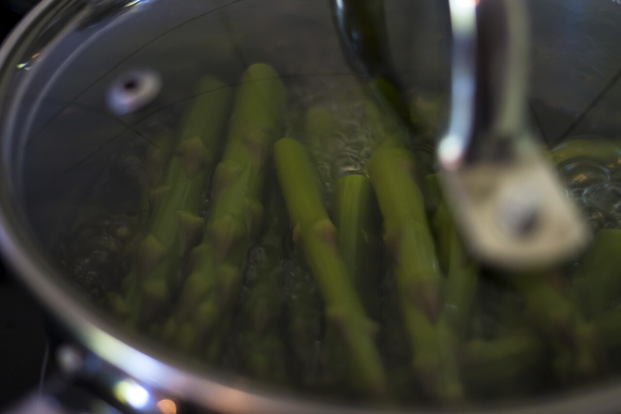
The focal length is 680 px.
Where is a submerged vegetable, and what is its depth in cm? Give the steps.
Position in the image: (230, 216)
Edge pixels: (195, 350), (268, 66)
Apparent span = √((268 − 195)² + (350 − 66)²) = 293 px
Actual span ≈ 7.7 cm
Depth = focal length × actual span / apparent span = 680 × 7.7 / 293 = 17.9 cm
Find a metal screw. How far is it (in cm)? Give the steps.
Position in the image: (519, 211)
Edge pixels: (514, 186), (521, 236)
Apparent span = √((521 − 514)² + (236 − 186)²) = 50 px
Actual span ≈ 1.2 cm
Depth = focal length × actual span / apparent span = 680 × 1.2 / 50 = 16.3 cm
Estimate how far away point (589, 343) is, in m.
0.155
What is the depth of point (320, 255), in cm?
16.9
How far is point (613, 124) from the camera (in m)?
0.198
